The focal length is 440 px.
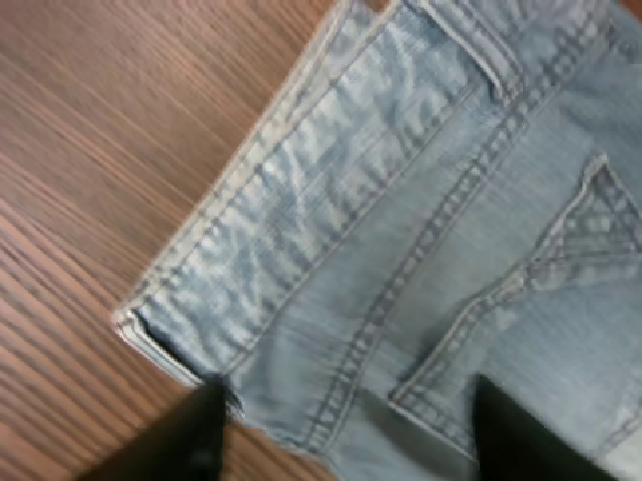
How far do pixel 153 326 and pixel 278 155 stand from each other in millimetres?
87

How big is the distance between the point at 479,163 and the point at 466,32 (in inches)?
2.13

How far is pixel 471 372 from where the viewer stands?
0.204 metres

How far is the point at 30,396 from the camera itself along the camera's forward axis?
0.182 metres

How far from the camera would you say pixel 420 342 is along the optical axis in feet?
0.649

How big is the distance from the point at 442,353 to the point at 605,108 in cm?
13.5

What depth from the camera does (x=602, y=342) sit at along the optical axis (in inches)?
8.29

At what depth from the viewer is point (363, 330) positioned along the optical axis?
19.3 centimetres

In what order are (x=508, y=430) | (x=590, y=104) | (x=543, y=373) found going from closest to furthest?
(x=508, y=430) < (x=590, y=104) < (x=543, y=373)

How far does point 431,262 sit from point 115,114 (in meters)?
0.139

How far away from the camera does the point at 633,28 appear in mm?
182

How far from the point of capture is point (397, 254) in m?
0.188

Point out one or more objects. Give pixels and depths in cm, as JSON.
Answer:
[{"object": "shorts", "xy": [460, 201], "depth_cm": 18.7}]

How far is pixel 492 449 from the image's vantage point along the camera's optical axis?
0.076 meters

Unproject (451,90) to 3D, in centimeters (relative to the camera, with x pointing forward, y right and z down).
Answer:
(17.8, 5.5, -6.3)

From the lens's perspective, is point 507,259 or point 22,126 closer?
point 22,126

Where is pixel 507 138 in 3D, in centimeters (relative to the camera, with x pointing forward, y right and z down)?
(18.5, 8.2, -4.5)

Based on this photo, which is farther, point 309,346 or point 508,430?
point 309,346
